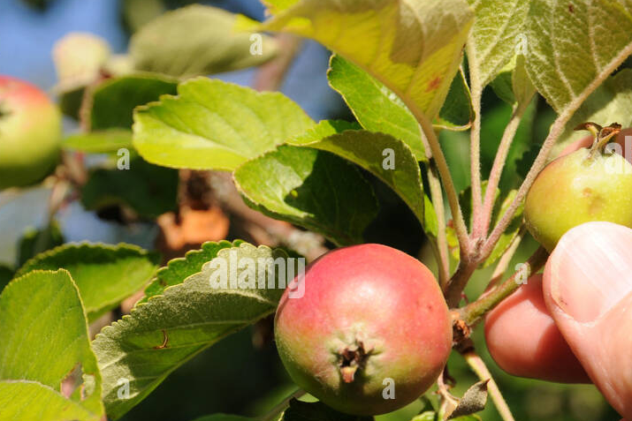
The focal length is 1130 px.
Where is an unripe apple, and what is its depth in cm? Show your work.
Pixel: (363, 328)
Endpoints: (273, 322), (451, 335)
Size in the image = √((451 - 273)² + (335 - 322)²) = 178 px
Physical size ≈ 3.0 cm
Depth = focal length × physical size / size in the image = 1130 × 3.0 / 178 = 19.0 cm
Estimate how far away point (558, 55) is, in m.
0.190
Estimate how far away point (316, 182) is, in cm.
21.5
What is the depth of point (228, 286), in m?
0.200
